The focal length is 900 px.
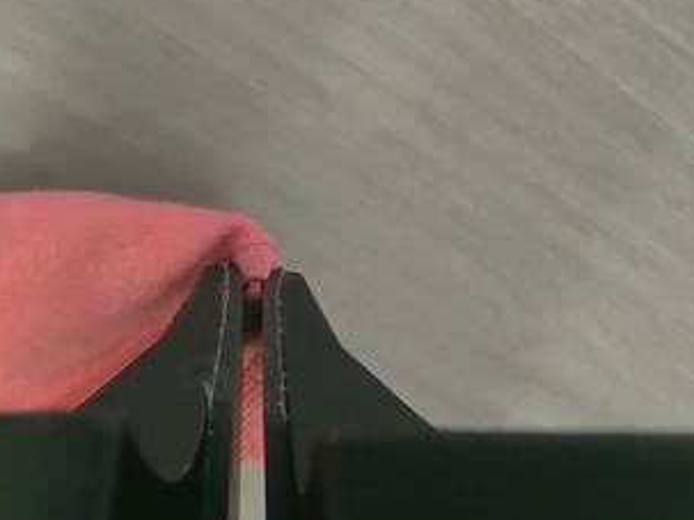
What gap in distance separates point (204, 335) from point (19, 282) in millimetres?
58

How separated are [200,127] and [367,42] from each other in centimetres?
4.0

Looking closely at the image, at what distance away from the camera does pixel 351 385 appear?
97mm

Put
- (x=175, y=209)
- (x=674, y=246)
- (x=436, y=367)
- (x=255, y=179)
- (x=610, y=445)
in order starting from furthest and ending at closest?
(x=674, y=246) → (x=436, y=367) → (x=255, y=179) → (x=175, y=209) → (x=610, y=445)

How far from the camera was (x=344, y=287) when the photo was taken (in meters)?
0.19

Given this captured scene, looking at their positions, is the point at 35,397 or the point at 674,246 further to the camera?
the point at 674,246

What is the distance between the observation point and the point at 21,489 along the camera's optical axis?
37 millimetres

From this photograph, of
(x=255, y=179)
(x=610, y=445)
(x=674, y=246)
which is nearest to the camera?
(x=610, y=445)

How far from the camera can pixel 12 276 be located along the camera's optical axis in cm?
15.2

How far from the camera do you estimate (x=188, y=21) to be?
0.17m

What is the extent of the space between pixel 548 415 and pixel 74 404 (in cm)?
11.1

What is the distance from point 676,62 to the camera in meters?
0.21

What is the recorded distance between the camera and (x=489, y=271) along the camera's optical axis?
0.20m

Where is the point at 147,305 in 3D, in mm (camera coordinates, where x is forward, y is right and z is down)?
(161, -36, 8)

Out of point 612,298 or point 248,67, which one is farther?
point 612,298

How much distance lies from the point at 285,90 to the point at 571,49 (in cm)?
6.9

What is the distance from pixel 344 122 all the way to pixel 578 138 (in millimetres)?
58

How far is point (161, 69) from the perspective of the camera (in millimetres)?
168

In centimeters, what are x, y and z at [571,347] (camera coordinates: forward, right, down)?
(21.7, 5.2, 2.0)

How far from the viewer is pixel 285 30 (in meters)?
0.18

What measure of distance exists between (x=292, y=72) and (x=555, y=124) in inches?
2.52

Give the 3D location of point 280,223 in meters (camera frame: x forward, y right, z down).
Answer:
(0.183, -0.014, -0.008)

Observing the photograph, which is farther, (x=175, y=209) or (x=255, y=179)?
(x=255, y=179)
